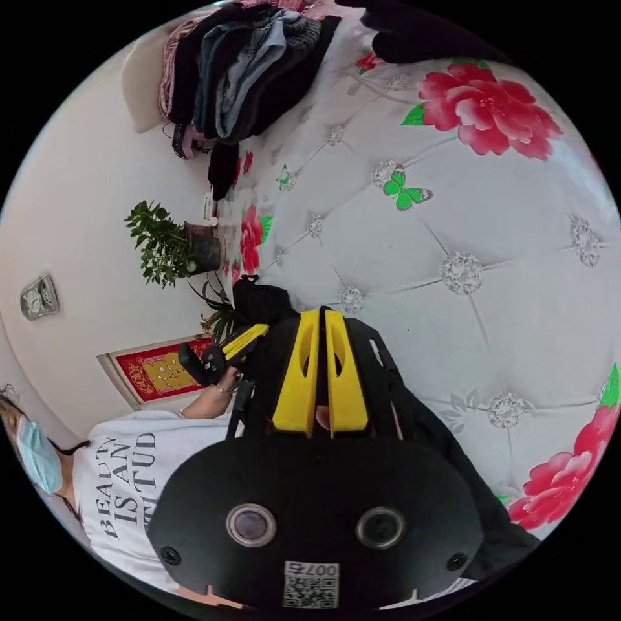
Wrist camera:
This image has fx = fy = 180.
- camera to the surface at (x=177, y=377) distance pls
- 142.2 cm.
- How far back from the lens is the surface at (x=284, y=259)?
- 31.3 cm.
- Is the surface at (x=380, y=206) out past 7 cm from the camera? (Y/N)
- Y.
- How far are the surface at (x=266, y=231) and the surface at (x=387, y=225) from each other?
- 28.4 cm.
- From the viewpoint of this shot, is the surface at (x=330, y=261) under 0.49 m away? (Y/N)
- Y.
